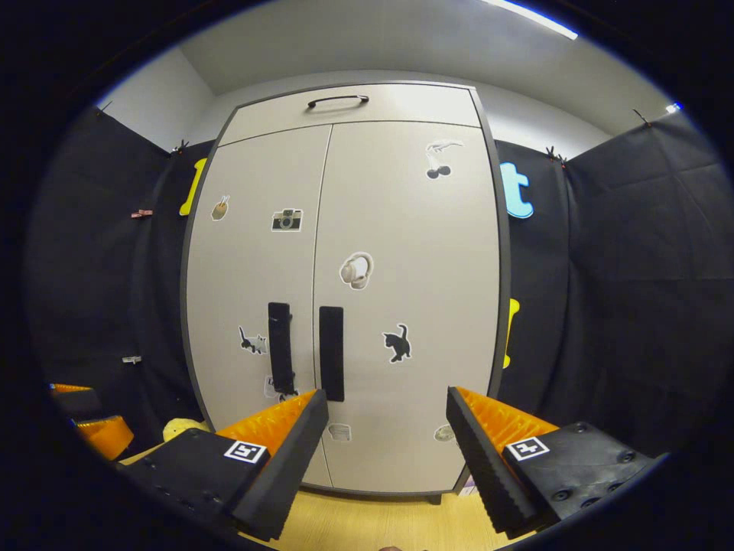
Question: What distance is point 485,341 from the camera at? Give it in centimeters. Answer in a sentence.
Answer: The depth of point 485,341 is 28.4 centimeters.

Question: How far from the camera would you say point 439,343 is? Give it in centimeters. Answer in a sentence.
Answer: Point 439,343 is at a depth of 29.3 centimeters.

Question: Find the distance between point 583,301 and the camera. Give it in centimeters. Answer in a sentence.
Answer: The z-distance from the camera to point 583,301 is 61.3 centimeters.

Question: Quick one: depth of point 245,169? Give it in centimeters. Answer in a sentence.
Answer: The z-distance from the camera to point 245,169 is 35.3 centimeters.

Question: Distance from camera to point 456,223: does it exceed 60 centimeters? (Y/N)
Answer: N

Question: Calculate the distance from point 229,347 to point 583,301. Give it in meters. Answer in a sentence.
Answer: The distance from point 229,347 to point 583,301 is 1.037 meters.

